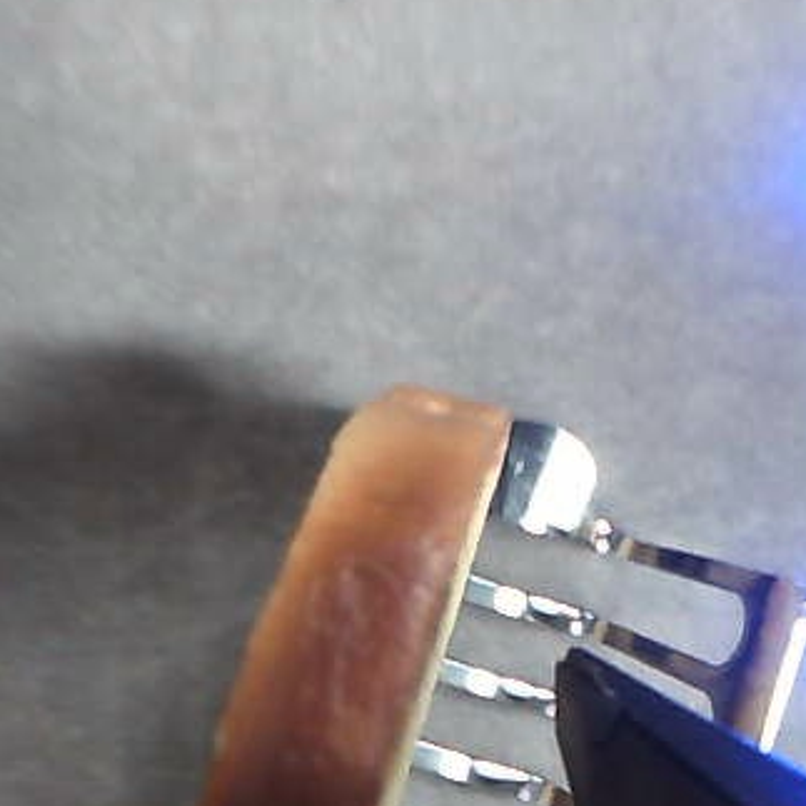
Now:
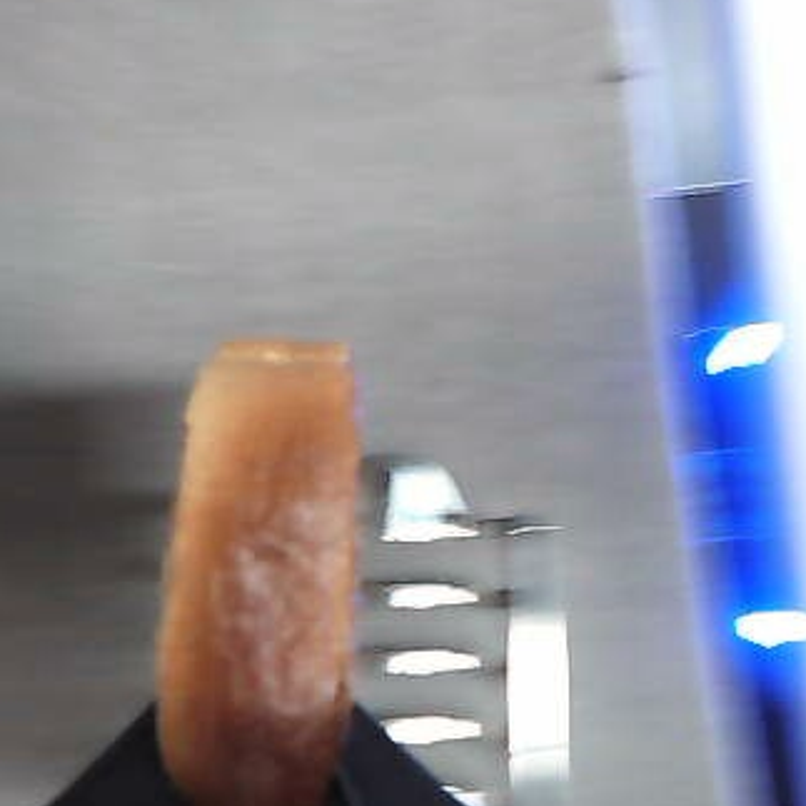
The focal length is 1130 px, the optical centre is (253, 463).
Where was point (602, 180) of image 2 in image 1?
[798, 58]
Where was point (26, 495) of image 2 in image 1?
[4, 412]
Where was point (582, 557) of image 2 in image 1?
[721, 546]
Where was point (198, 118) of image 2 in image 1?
out of view
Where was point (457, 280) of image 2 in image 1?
[599, 174]
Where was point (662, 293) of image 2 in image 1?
out of view
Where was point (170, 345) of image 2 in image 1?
[212, 226]
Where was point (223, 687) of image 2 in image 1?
moved
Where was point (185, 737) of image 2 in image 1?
on the gripper
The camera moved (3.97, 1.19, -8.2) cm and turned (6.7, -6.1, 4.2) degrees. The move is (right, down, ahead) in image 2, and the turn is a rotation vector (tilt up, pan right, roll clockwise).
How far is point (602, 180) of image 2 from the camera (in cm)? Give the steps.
Same point in image 1: (798, 58)
Lens distortion: small
Corrected for the turn = (798, 58) rotated by (-6.7, 6.1, -4.2) degrees = (903, 140)
Shift in x = 903 - 602 = 301 px
Pixels from centre = 903 - 253 = 650 px
Depth = (focal length × move right - pixels from centre × move ahead) / shift = (1130 × 3.97 - 650 × (-8.2)) / 301 = (4486.1 - (-5330)) / 301 = 9816.1 / 301 = 32.6 cm
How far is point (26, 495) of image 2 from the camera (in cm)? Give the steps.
Same point in image 1: (4, 412)
Lens distortion: small
Corrected for the turn = (4, 412) rotated by (-6.7, 6.1, -4.2) degrees = (129, 558)
Shift in x = 129 - 26 = 103 px
Pixels from centre = 129 - 253 = -124 px
Depth = (focal length × move right - pixels from centre × move ahead) / shift = (1130 × 3.97 - (-124) × (-8.2)) / 103 = (4486.1 - 1016.8) / 103 = 3469.3 / 103 = 33.7 cm
